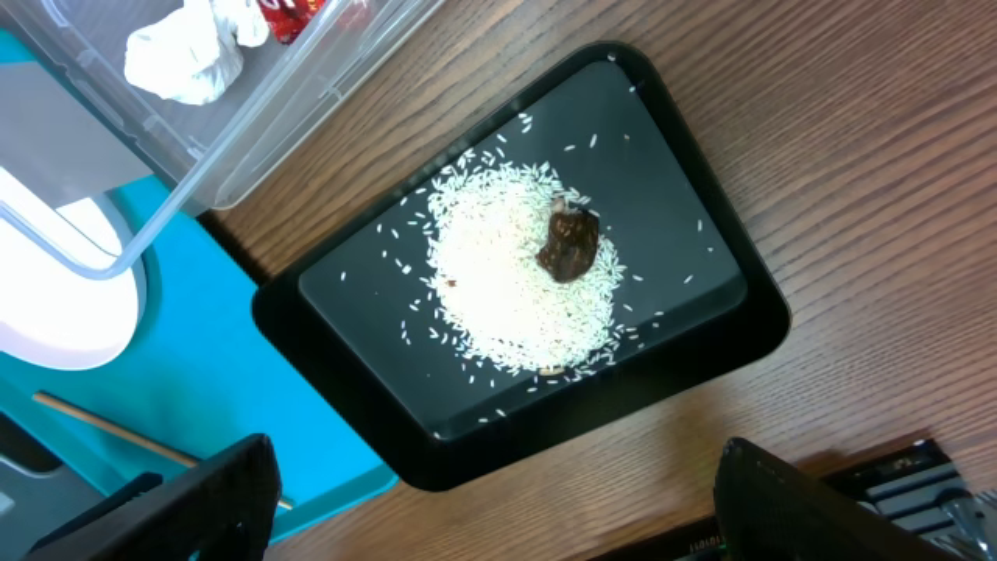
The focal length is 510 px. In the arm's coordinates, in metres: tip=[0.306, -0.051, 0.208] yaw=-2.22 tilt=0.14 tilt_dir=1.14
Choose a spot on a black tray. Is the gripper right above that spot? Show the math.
Black tray: at (393, 384)
Going straight down, the gripper lands at: (548, 174)
Gap right in the picture ≈ -0.105 m
Gap up in the picture ≈ -0.160 m
Picture right, in the arm's axes = (cos(yaw), sin(yaw)) = (cos(-2.22), sin(-2.22)) = (-0.605, -0.797)
Picture up, in the arm's axes = (-sin(yaw), cos(yaw)) = (0.797, -0.605)
Move = gap right × picture right + gap up × picture up = -0.105 × (-0.605, -0.797) + (-0.160) × (0.797, -0.605) = (-0.064, 0.180) m
New position = tip + move = (0.306, -0.051) + (-0.064, 0.180) = (0.242, 0.129) m
Distance to move = √((-0.064)² + 0.180²) = 0.191 m
Lined up (within 0.02 m)? 0.191 ≥ 0.02, so no
